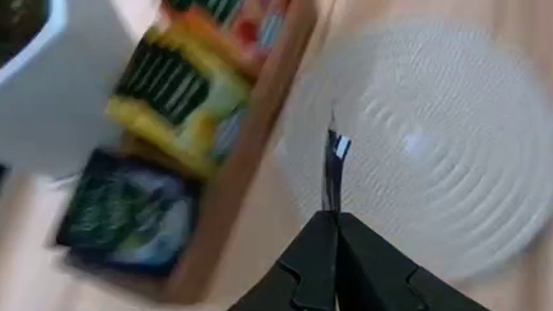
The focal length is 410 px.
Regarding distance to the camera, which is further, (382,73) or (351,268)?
(382,73)

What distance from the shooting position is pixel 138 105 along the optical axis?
0.263 m

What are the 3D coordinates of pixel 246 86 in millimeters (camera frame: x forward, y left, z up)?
(290, 20, 48)

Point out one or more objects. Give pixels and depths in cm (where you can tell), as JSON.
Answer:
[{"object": "tray", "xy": [274, 82], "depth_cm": 29.3}, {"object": "sachet", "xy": [334, 172]}]

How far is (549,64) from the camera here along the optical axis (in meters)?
0.294

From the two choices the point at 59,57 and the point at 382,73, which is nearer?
the point at 59,57

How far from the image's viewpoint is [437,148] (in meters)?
0.284

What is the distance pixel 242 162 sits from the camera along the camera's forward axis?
28.6cm

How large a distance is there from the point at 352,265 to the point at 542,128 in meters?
0.266

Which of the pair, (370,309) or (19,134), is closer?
(370,309)

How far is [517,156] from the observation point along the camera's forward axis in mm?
272

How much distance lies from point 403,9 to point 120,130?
0.237m

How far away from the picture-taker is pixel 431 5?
0.327m

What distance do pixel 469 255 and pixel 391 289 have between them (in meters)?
0.226

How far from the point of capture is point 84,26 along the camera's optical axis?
0.234 metres

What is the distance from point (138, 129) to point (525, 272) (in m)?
0.263

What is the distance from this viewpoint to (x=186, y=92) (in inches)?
10.68

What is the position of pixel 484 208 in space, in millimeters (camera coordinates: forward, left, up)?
(266, -140, -35)
